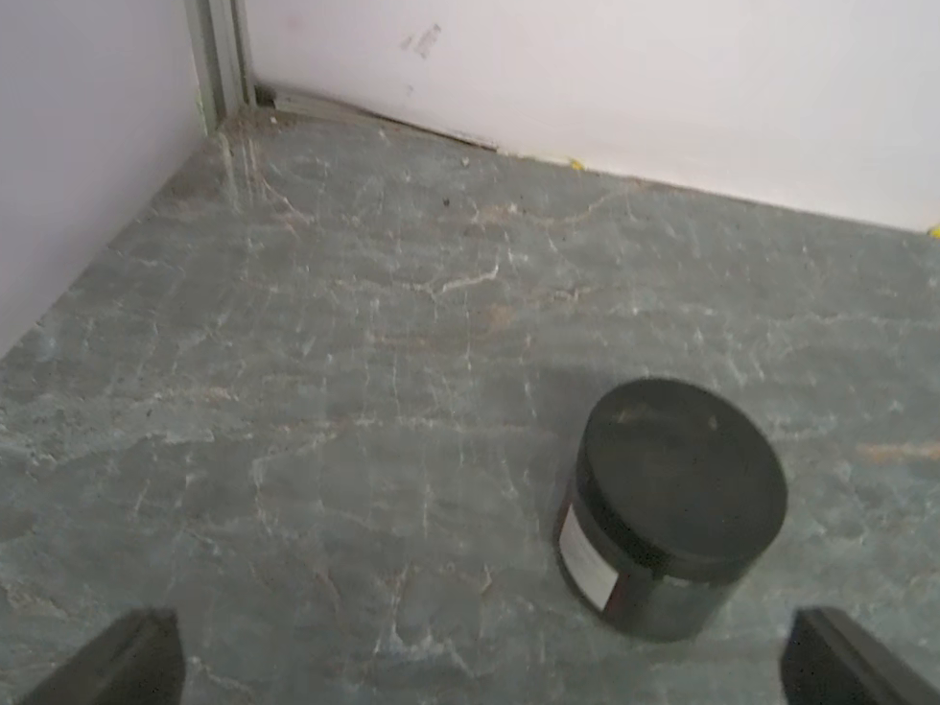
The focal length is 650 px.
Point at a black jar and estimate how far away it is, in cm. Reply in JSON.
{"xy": [676, 503], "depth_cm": 20.8}
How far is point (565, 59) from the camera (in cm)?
44.2
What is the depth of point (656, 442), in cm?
22.4
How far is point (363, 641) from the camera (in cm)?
22.8
